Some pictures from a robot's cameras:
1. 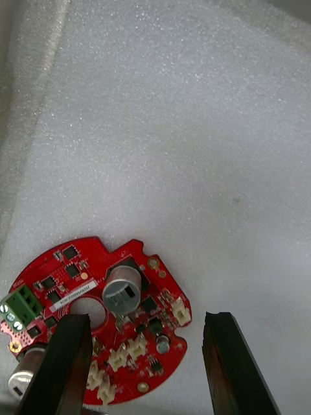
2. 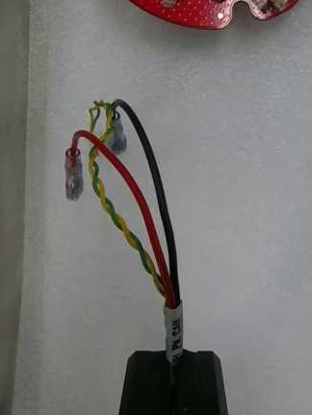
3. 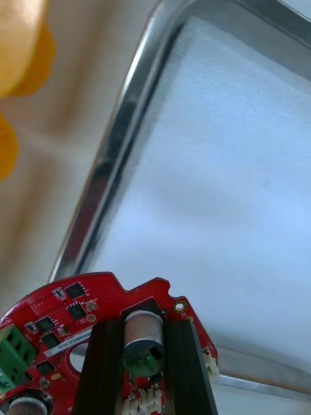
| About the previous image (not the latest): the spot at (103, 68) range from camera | 143 millimetres |
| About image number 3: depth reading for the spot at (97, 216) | 174 millimetres |
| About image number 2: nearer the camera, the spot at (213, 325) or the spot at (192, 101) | the spot at (192, 101) |
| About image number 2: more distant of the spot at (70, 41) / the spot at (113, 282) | the spot at (113, 282) |
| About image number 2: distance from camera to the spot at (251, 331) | 161 millimetres |
